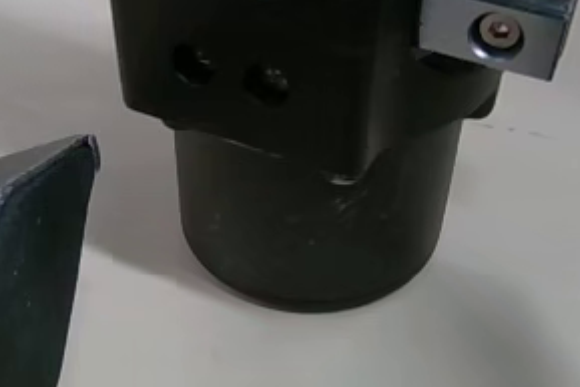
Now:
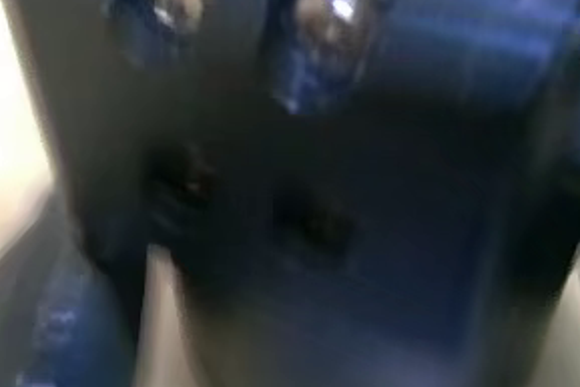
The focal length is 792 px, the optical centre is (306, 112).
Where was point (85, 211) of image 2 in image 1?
[139, 101]
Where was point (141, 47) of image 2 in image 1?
out of view
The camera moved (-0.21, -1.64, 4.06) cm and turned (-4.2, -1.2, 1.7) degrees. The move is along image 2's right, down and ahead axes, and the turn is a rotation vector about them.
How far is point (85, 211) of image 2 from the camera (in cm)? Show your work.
Same point in image 1: (139, 101)
Lens distortion: small
Corrected for the turn = (139, 101) rotated by (4.2, 1.2, -1.7) degrees = (155, 48)
Parallax in y = 48 − 211 = -163 px
Pixels from centre = 48 − 112 = -64 px
Depth = (focal length × move down − pixels from centre × move ahead) ÷ parallax = (792 × (-1.64) − (-64) × 4.06) ÷ (-163) = (-1298.88 − (-259.84)) ÷ (-163) = -1039.04 ÷ (-163) = 6.4 cm
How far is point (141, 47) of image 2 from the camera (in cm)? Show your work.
Same point in image 1: out of view, so can't triangulate
Depth by eye ≈ 5.3 cm
